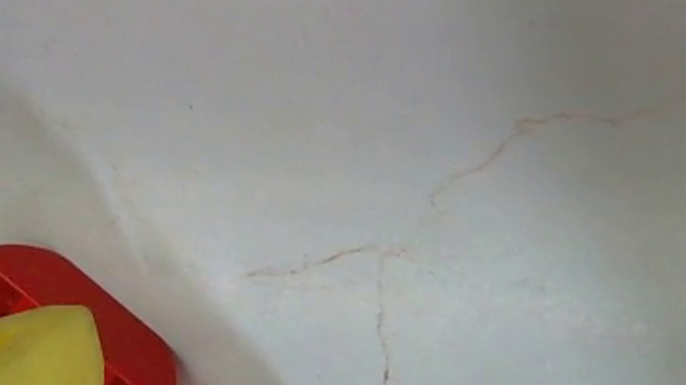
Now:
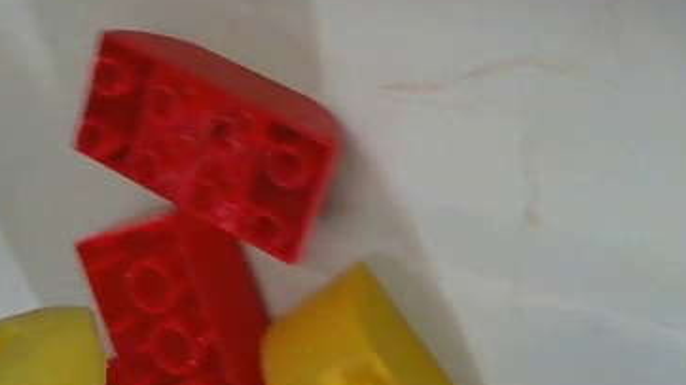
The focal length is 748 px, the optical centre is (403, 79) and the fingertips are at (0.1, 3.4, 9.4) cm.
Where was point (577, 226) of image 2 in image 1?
[429, 382]
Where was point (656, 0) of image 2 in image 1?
[471, 194]
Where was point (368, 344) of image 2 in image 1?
out of view
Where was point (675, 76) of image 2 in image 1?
[495, 255]
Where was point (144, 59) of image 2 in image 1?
[6, 279]
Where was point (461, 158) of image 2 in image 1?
[321, 330]
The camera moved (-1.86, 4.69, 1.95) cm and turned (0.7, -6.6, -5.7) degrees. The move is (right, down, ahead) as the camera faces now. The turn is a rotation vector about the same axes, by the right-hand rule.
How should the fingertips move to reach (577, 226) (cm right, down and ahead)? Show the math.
Same point in image 1: (429, 382)
Lens distortion: small
With the camera's turn undone = (429, 382) rotated by (-0.7, 6.6, 5.7) degrees = (485, 401)
Shift in y = 401 - 226 = 175 px
Pixels from centre = 401 - 79 = 322 px
Depth = (focal length * move down - pixels from centre * move ahead) / shift = (748 * 4.69 - 322 * 1.95) / 175 = (3508.12 - 627.9) / 175 = 2880.22 / 175 = 16.5 cm
Right of the camera = (x - centre x) * depth / focal length = (577 - 403) * 16.5 / 748 = 3.8 cm
Down from the camera = (y - centre y) * depth / focal length = (226 - 79) * 16.5 / 748 = 3.2 cm
From the fingertips = (right, down, depth) - fingertips = (3.8, 3.2, 16.5) - (0.1, 3.4, 9.4) = (3.7, -0.2, 7.1) cm
Would the fingertips close on that exact spot? no
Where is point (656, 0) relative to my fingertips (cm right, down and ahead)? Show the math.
Same point in image 1: (471, 194)
Lens distortion: small
With the camera's turn undone = (471, 194) rotated by (-0.7, 6.6, 5.7) degrees = (547, 216)
Shift in y = 216 - 0 = 216 px
Pixels from centre = 216 - 79 = 137 px
Depth = (focal length * move down - pixels from centre * move ahead) / shift = (748 * 4.69 - 137 * 1.95) / 216 = (3508.12 - 267.15) / 216 = 3240.97 / 216 = 15.0 cm
Right of the camera = (x - centre x) * depth / focal length = (656 - 403) * 15.0 / 748 = 5.1 cm
Down from the camera = (y - centre y) * depth / focal length = (0 - 79) * 15.0 / 748 = -1.6 cm
From the fingertips = (right, down, depth) - fingertips = (5.1, -1.6, 15.0) - (0.1, 3.4, 9.4) = (5.0, -5.0, 5.6) cm
Would the fingertips close on that exact spot? no
